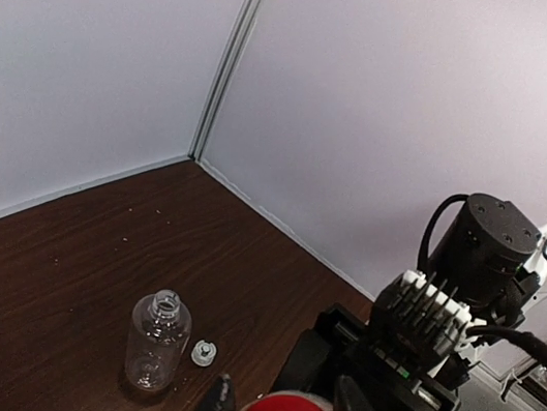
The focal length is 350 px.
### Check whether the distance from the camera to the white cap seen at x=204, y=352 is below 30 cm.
No

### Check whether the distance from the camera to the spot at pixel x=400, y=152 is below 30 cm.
No

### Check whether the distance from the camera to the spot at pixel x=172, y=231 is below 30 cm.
No

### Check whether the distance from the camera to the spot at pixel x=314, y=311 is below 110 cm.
Yes

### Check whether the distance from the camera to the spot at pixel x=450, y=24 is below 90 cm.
Yes

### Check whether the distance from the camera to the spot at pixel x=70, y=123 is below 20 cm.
No

